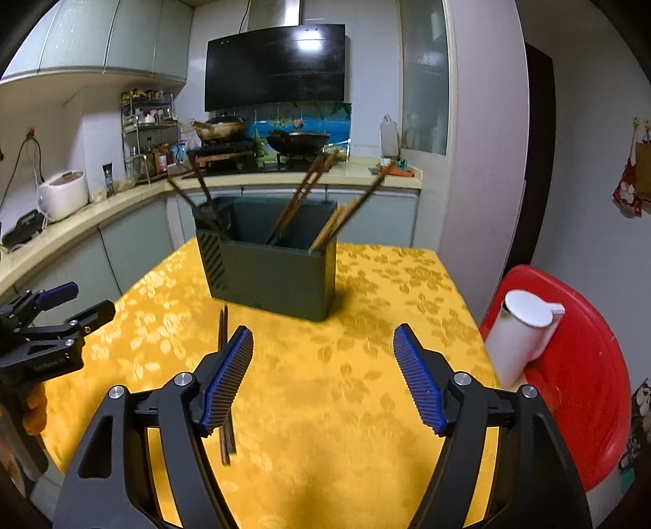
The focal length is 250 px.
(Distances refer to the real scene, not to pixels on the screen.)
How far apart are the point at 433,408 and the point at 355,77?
161.9 cm

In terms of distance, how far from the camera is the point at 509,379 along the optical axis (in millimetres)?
437

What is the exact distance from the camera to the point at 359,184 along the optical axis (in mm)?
964

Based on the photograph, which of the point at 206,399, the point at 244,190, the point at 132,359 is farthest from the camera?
the point at 244,190

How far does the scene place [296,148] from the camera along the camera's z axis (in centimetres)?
108.2

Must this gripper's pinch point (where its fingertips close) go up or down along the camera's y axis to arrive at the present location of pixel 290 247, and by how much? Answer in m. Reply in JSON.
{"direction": "up", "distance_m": 0.065}

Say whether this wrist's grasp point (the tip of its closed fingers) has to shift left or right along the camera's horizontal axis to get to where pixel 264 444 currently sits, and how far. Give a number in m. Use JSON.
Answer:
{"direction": "left", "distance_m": 0.059}

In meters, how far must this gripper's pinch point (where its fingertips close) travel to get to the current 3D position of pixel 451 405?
0.077

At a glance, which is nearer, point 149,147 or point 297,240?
point 297,240

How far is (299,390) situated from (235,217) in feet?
0.853

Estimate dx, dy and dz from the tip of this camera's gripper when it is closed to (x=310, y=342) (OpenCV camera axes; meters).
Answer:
(-0.018, 0.065, 0.199)

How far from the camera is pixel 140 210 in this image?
2.880 feet

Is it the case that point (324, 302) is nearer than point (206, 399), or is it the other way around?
point (206, 399)

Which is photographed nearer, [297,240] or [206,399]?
[206,399]

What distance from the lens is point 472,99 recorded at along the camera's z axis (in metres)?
0.530

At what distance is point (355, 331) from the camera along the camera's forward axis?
34.6 centimetres

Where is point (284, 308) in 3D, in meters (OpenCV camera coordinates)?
(-0.058, 0.062, 0.367)

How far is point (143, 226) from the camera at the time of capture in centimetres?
90.5

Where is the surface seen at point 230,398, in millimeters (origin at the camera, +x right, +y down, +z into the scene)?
(-37, 52, 84)

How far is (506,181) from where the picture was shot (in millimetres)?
635

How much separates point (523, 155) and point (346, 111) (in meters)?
1.043

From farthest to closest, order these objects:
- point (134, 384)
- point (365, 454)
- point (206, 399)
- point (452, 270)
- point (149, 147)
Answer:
point (149, 147) > point (452, 270) > point (134, 384) > point (365, 454) > point (206, 399)

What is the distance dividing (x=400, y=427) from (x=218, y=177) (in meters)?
1.123

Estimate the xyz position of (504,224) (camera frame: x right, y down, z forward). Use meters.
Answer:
(0.638, -0.152, 0.706)

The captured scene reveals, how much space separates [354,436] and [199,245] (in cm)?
33.9

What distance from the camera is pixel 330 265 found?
34.6 centimetres

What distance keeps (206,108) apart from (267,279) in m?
1.435
